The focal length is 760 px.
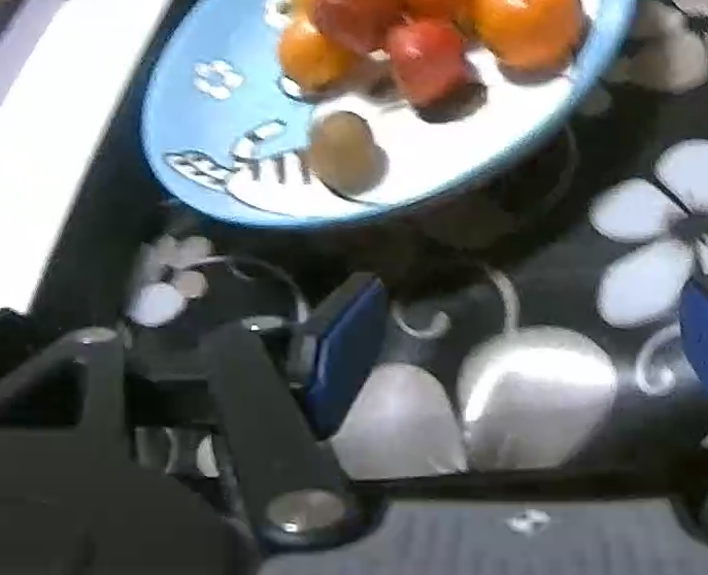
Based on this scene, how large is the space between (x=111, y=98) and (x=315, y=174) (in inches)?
6.75

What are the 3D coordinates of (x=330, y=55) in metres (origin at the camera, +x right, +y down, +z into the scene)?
(-0.011, -0.090, 0.293)

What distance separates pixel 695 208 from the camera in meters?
0.21

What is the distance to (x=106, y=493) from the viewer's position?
0.213 feet

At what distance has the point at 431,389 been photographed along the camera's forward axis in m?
0.22

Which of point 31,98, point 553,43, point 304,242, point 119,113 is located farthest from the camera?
point 31,98

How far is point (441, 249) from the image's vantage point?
9.74 inches

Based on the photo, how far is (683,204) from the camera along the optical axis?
21.7cm

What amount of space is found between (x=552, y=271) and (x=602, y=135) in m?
0.06

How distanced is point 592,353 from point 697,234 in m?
0.05

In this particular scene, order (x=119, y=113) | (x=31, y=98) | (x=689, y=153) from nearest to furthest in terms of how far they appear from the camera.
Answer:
1. (x=689, y=153)
2. (x=119, y=113)
3. (x=31, y=98)

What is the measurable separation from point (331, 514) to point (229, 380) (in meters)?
0.03

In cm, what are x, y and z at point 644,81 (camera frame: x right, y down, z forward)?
(10.2, -7.2, 24.9)

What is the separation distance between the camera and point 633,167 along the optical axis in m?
0.23

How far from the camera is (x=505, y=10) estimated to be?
0.25 m

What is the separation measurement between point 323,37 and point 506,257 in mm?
116

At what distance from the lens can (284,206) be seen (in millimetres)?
276

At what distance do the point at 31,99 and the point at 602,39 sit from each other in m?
0.34

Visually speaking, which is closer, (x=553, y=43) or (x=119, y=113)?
(x=553, y=43)

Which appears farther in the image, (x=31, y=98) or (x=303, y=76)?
(x=31, y=98)

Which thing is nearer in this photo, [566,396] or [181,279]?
[566,396]

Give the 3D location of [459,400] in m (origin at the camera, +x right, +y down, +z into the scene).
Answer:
(0.029, 0.032, 0.216)

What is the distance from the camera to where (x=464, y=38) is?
282 mm
